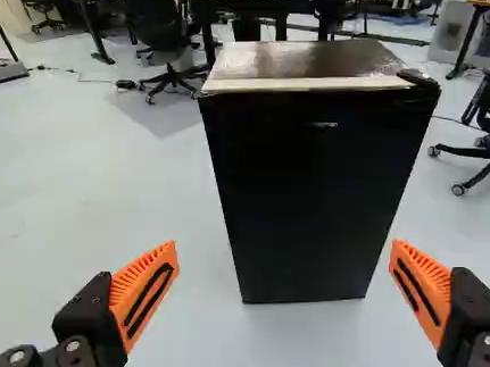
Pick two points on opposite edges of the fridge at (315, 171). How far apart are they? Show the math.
Real size ~ 45.9 cm
Edges: (215, 173), (410, 170)
Apparent size = sqrt((410 - 215)**2 + (173 - 170)**2) = 195 px
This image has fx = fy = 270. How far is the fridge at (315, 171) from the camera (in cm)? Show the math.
Depth = focal length * real size / apparent size = 270 * 45.9 / 195 = 63.6 cm
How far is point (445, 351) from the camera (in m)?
0.12
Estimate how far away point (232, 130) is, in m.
0.56
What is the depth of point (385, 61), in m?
0.66
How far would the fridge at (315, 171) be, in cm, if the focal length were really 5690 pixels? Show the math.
Depth = focal length * real size / apparent size = 5690 * 45.9 / 195 = 1339.3 cm
